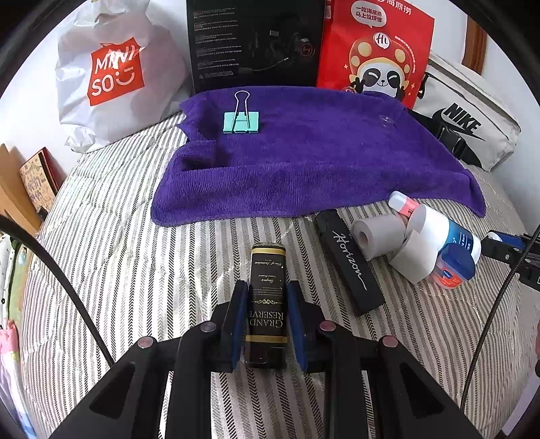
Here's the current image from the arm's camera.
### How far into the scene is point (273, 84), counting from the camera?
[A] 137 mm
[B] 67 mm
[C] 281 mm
[C] 281 mm

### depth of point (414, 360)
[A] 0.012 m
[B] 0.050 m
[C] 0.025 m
[B] 0.050 m

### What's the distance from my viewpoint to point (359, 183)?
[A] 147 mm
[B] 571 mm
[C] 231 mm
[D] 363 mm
[A] 147 mm

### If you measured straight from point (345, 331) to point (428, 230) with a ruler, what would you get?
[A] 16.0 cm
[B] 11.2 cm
[B] 11.2 cm

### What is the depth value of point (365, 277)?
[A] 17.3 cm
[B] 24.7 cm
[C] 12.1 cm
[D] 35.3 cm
[C] 12.1 cm

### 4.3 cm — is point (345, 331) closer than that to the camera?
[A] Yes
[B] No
[B] No

